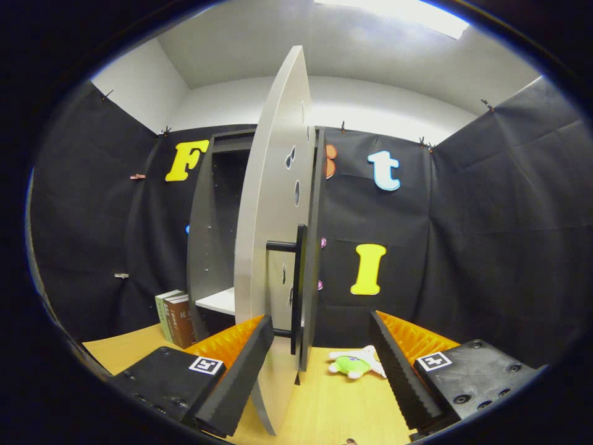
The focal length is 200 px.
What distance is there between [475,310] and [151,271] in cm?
161.7

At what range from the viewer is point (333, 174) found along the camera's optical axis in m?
0.98

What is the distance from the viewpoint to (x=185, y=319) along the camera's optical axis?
1.935ft

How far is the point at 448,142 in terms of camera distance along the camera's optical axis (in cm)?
82.5

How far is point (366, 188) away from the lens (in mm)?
964

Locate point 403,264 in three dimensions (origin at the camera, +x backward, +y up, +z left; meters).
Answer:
(-0.893, -0.242, -0.529)

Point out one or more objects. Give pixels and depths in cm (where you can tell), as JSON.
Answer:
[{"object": "wooden table", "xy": [335, 407]}, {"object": "black bar handle", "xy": [297, 284]}, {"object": "white shelf", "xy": [220, 301], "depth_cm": 59.0}, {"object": "cabinet", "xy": [212, 235], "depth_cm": 66.1}]

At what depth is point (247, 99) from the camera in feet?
3.80

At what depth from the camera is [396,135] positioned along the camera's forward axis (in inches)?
41.76

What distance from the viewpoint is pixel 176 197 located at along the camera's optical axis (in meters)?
0.97

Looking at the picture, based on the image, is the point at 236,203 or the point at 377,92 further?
the point at 377,92

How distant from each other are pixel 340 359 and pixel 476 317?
632mm

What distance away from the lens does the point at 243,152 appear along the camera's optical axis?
63.4 centimetres

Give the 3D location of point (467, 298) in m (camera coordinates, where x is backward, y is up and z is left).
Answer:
(-0.602, -0.388, -0.756)

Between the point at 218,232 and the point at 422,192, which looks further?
the point at 422,192

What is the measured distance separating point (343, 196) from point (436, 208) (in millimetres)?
546

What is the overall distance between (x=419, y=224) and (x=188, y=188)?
4.071 feet
